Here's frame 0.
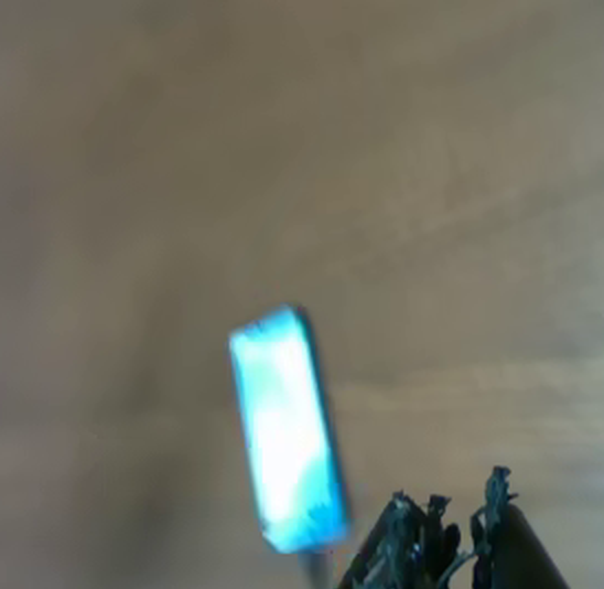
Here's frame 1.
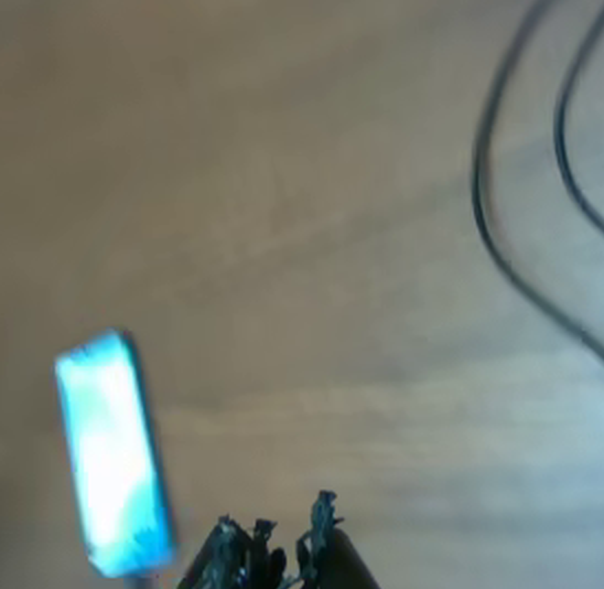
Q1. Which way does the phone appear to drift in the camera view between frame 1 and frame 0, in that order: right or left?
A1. right

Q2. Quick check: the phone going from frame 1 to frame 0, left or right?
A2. right

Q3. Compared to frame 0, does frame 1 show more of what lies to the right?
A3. yes

